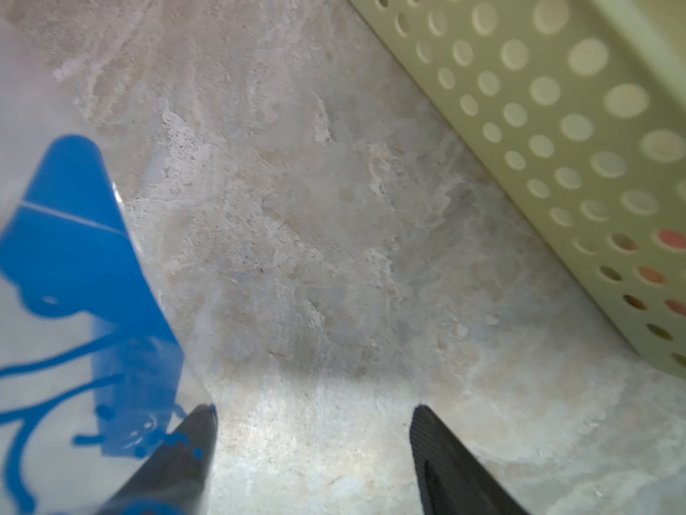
(1) Is the separation between the perforated green basket located at <592, 97> and the tool tip below 8cm?
Solution: no
